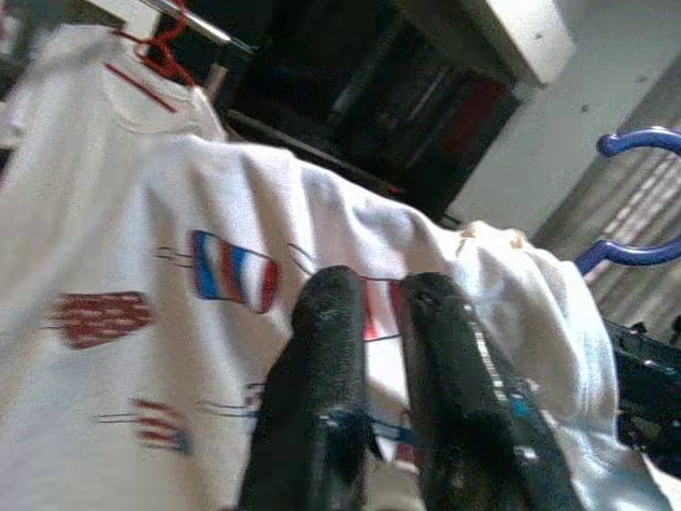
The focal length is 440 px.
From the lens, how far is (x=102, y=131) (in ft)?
2.34

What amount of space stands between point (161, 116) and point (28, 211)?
302 millimetres

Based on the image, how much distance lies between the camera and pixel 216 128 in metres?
0.69

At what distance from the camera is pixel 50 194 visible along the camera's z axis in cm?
75.5

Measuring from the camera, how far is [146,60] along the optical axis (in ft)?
2.23

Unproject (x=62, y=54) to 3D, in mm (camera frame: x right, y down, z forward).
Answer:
(-430, -312, 679)

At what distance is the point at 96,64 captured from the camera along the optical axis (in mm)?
687

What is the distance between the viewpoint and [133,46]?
26.95 inches

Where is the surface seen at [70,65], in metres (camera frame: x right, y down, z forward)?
(-0.422, -0.298, 0.686)

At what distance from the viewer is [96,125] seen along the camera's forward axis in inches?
28.00

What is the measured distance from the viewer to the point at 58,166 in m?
0.74

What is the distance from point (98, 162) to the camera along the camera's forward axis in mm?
731

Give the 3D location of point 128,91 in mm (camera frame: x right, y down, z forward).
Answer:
(-339, -262, 700)
